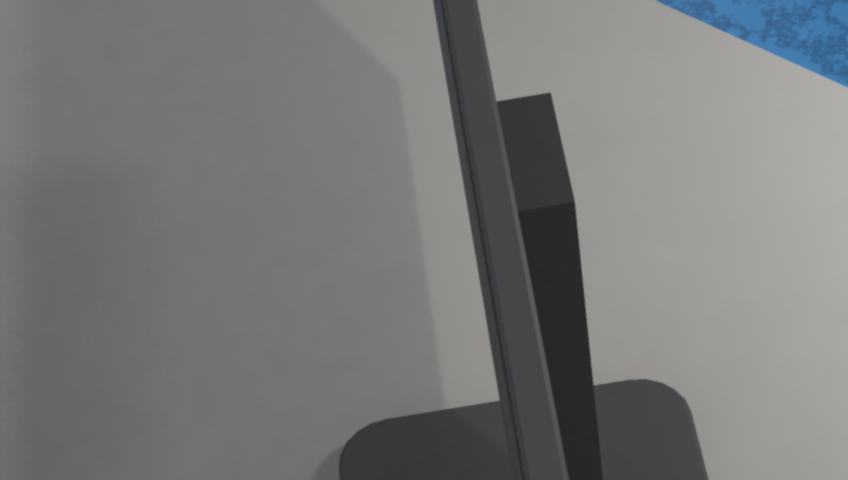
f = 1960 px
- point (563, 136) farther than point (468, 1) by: 619 millimetres
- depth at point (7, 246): 1075 millimetres
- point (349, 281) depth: 1025 millimetres
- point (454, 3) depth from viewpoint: 460 millimetres
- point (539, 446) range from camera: 370 millimetres
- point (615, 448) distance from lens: 919 millimetres
